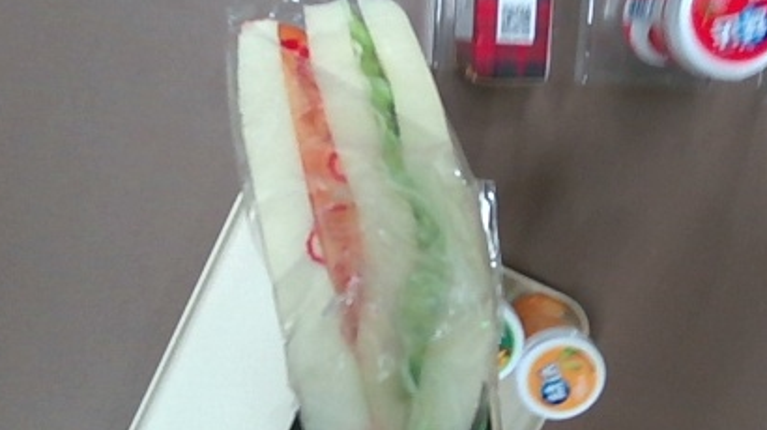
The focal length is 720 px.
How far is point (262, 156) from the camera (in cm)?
14.7
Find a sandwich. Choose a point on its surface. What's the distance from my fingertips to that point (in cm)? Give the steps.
Where the fingertips would meet: at (402, 413), depth ~ 15.5 cm
Sandwich: at (361, 193), depth ~ 14.3 cm
Forward = object depth - fingertip depth = 14.3 - 15.5 = -1.2 cm
Right of the fingertips ~ -0.7 cm
Down from the fingertips ~ -4.8 cm
Total distance = sqrt(forward**2 + right**2 + down**2) = sqrt((-1.2)**2 + (-0.7)**2 + (-4.8)**2) = 5.0 cm
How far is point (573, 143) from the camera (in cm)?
49.4
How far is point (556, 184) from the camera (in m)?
0.498
